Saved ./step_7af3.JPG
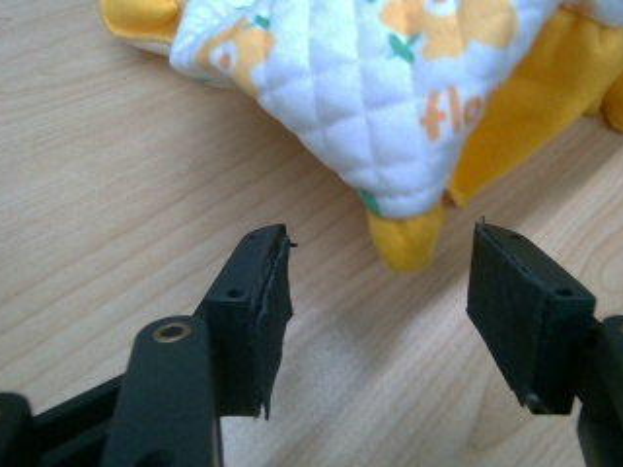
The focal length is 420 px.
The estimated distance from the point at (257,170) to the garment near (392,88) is 3.4 inches.
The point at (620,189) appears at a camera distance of 6.5 inches.
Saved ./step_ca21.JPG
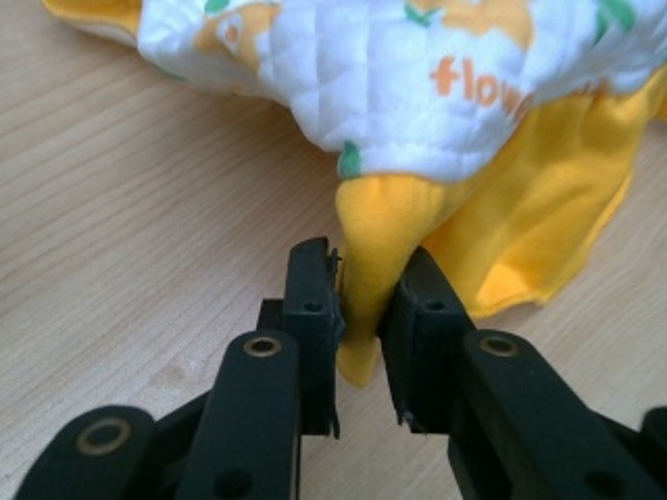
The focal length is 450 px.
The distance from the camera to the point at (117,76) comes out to 7.3 inches.
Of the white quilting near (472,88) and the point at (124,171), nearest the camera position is the white quilting near (472,88).
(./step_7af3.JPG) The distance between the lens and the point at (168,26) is 7.2 inches.
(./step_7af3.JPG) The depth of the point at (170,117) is 7.4 inches.
